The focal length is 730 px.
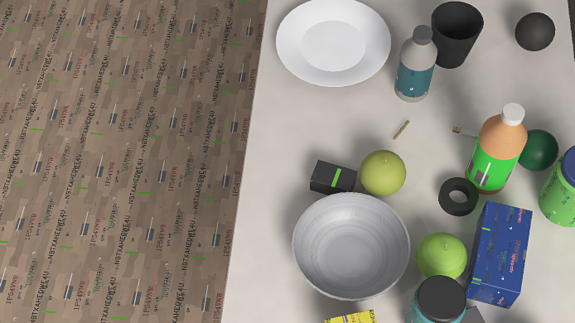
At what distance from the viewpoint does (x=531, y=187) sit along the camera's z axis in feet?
3.792

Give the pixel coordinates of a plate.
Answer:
[333,41]

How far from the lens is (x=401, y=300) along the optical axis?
3.498 ft

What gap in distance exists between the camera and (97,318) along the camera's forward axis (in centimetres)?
179.4

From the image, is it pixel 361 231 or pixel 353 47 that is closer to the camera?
pixel 361 231

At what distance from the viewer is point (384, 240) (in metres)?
1.102

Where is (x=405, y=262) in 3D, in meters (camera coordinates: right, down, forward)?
(0.170, 0.145, 1.048)

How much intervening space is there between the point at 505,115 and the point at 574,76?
33.3cm

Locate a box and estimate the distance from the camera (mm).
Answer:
(332,179), 1133 mm

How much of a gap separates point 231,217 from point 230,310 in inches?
34.19

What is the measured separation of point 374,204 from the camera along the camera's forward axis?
110.4 cm

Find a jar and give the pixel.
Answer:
(435, 311)

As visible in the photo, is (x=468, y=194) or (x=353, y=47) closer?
(x=468, y=194)

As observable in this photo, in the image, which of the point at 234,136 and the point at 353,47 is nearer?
the point at 353,47

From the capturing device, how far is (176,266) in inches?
73.24

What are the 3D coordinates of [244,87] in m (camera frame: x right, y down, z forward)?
(-0.128, -0.218, 2.143)

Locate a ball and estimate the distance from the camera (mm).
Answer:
[534,31], 1241 mm

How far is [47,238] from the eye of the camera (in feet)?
6.260

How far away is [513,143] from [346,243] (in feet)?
0.933

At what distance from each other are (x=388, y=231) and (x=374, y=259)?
48 mm

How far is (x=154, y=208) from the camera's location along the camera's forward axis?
1947 mm
